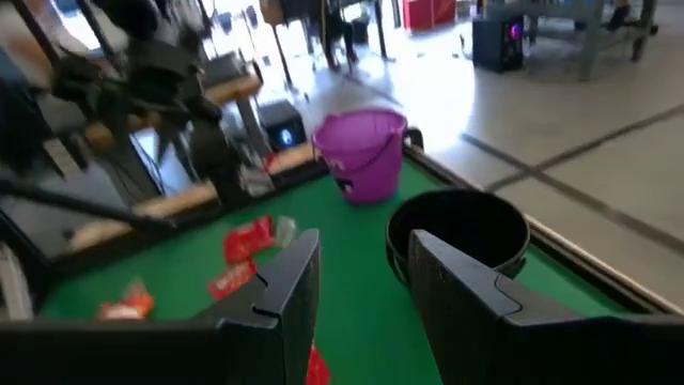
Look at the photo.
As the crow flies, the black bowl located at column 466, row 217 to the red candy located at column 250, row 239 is 0.358m.
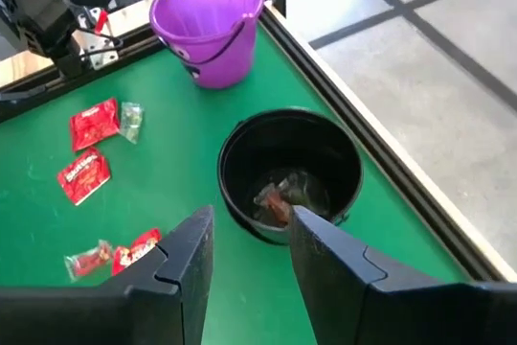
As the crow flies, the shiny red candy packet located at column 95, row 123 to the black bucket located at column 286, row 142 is 0.334m.
